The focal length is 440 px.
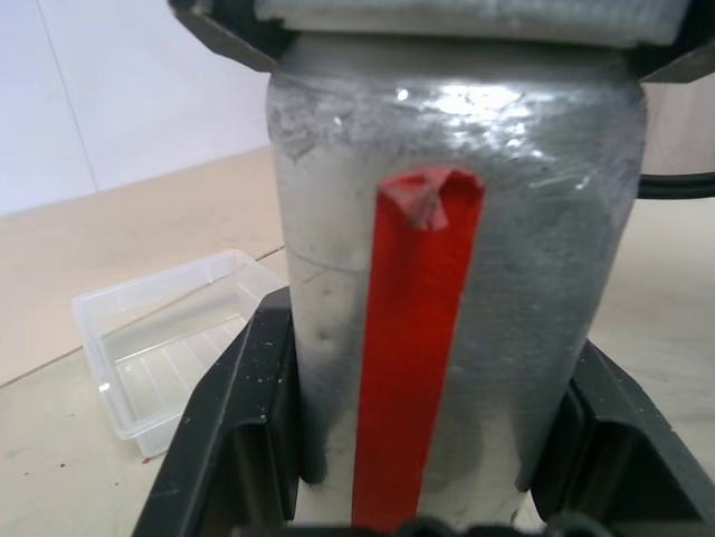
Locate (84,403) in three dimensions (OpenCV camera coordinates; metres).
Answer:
(-0.146, 0.073, 0.232)

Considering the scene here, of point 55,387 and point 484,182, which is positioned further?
point 55,387

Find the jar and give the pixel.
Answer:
(451, 280)

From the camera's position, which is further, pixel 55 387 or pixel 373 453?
pixel 55 387

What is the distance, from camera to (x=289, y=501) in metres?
0.07

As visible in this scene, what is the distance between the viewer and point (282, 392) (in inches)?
2.43

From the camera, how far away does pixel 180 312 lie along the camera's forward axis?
0.948 ft

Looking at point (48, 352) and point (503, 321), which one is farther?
point (48, 352)

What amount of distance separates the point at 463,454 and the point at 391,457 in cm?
1.0

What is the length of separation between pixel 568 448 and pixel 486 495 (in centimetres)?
1.4

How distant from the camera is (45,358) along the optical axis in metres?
0.27

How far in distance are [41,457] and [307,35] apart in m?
0.23

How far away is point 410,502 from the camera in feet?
0.22

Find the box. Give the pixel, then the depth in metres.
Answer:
(168, 342), 0.278 metres

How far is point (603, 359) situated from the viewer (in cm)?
6.9

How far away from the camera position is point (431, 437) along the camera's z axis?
6.1 cm

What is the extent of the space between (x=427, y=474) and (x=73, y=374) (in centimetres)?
26.2

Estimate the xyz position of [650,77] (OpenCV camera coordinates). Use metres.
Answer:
(0.040, -0.026, 0.060)

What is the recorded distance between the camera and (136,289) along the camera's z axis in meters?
0.27
